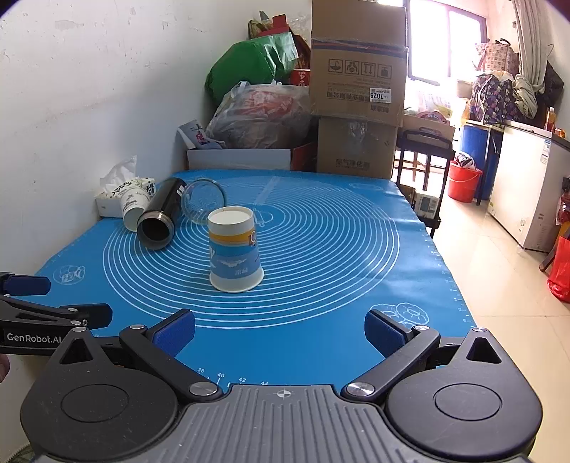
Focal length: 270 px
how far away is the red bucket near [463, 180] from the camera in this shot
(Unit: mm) 1836
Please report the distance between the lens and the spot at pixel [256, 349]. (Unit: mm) 234
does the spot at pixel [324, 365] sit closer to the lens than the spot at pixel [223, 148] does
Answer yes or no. yes
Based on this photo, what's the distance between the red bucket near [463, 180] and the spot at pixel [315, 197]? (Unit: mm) 1978
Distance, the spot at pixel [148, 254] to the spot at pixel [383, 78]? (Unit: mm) 668
